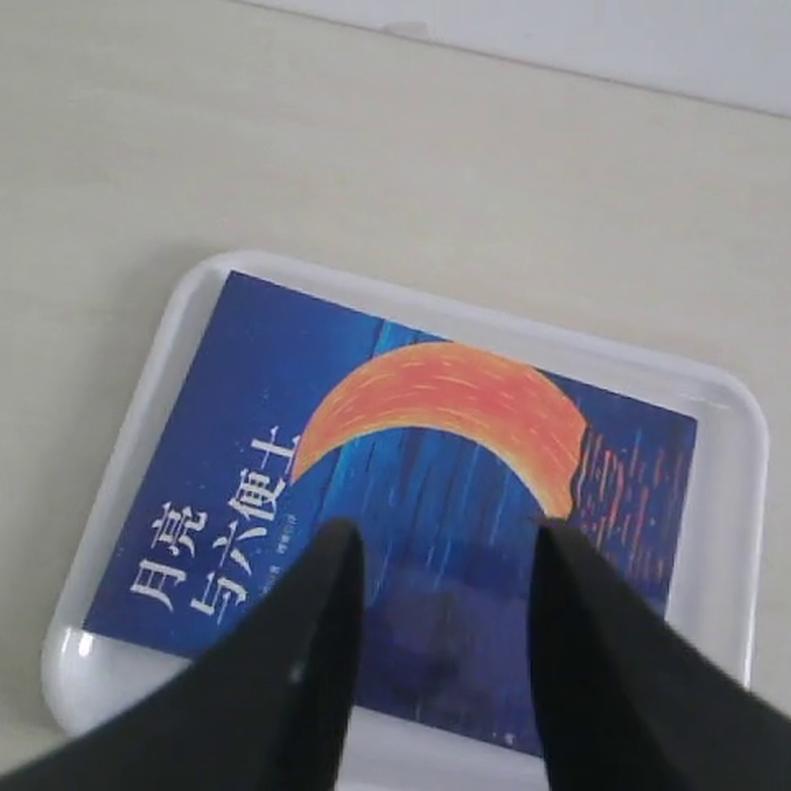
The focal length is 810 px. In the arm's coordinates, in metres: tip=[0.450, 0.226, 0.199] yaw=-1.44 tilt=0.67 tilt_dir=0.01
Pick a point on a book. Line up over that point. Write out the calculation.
Book: at (322, 411)
Where the gripper would land: (392, 606)
Gap right in the image: about -0.032 m
Gap up in the image: about 0.074 m
Image right, in the arm's axes = (cos(yaw), sin(yaw)) = (cos(-1.44), sin(-1.44)) = (0.130, -0.991)
Image up, in the arm's axes = (-sin(yaw), cos(yaw)) = (0.991, 0.130)
Move = gap right * image right + gap up * image up = -0.032 * (0.130, -0.991) + 0.074 * (0.991, 0.130) = (0.069, 0.041) m
New position = tip + move = (0.450, 0.226) + (0.069, 0.041) = (0.519, 0.267) m
Length of the move = sqrt(0.069^2 + 0.041^2) = 0.080 m
Lined up before the move (within 0.02 m)? 0.080 >= 0.02, so no
